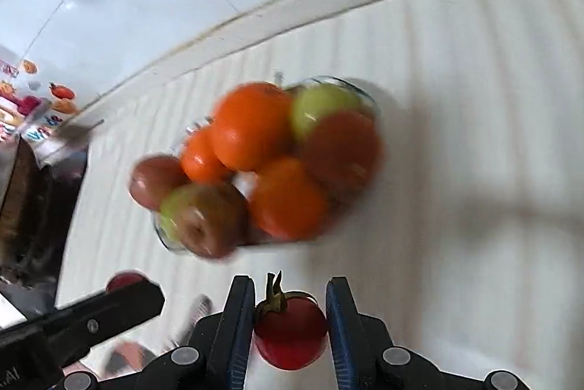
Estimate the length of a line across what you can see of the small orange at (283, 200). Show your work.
Physical size ≈ 6.1 cm
Edge pixels: (261, 172), (312, 236)
Apparent size = √((312 − 261)² + (236 − 172)²) = 82 px
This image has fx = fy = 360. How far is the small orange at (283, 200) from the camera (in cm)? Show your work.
Depth = focal length × physical size ÷ apparent size = 360 × 6.1 ÷ 82 = 26.8 cm
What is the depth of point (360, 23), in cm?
35.7
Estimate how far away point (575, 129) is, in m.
0.200
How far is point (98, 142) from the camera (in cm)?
65.6
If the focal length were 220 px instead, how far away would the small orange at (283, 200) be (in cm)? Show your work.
Depth = focal length × physical size ÷ apparent size = 220 × 6.1 ÷ 82 = 16.4 cm
